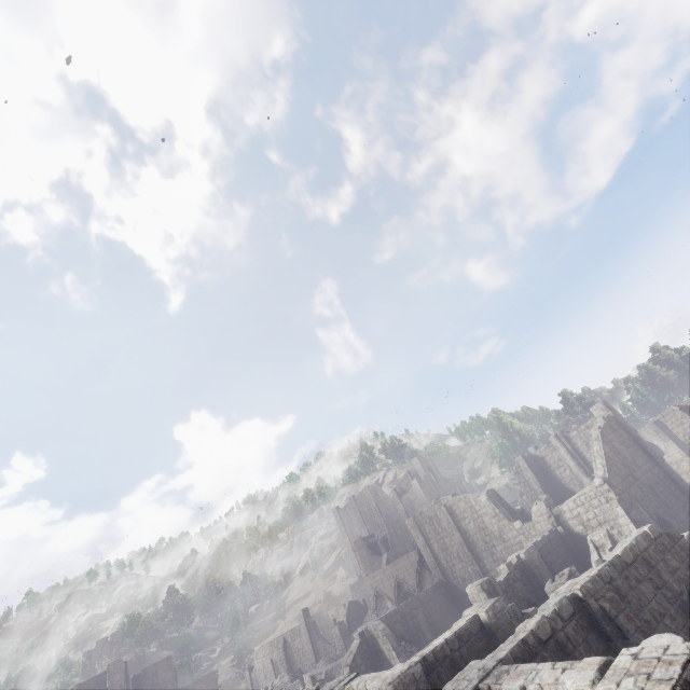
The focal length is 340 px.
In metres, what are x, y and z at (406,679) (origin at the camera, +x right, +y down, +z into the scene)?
(1.90, 10.29, 10.60)

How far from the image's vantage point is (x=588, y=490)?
2377cm

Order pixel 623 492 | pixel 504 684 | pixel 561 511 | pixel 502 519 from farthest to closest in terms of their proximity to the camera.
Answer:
pixel 502 519 > pixel 561 511 > pixel 623 492 > pixel 504 684

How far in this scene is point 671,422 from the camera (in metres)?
32.6

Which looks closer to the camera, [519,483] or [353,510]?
[519,483]

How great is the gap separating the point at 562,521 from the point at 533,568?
18.8ft

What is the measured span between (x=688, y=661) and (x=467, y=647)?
9368 mm

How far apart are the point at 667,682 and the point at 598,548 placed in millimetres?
18707

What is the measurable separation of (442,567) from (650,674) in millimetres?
34165

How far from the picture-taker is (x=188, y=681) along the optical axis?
61.9m

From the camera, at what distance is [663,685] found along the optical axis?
191 inches

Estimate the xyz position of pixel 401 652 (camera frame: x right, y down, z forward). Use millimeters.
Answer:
(4209, 22890, 25656)

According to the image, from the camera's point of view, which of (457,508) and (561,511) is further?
(457,508)

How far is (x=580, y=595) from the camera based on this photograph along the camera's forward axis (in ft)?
34.0

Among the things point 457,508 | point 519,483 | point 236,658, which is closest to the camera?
point 457,508

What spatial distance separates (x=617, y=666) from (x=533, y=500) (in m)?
35.6

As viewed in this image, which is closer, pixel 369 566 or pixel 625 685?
pixel 625 685

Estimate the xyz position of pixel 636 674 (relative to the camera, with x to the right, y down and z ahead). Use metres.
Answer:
(4.52, 5.11, 5.35)

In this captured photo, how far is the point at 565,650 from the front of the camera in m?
9.33

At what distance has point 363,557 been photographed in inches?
2133

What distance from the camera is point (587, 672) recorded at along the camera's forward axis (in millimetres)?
6066

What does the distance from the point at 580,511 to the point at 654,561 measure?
44.2 feet

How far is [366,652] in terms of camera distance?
27109 millimetres
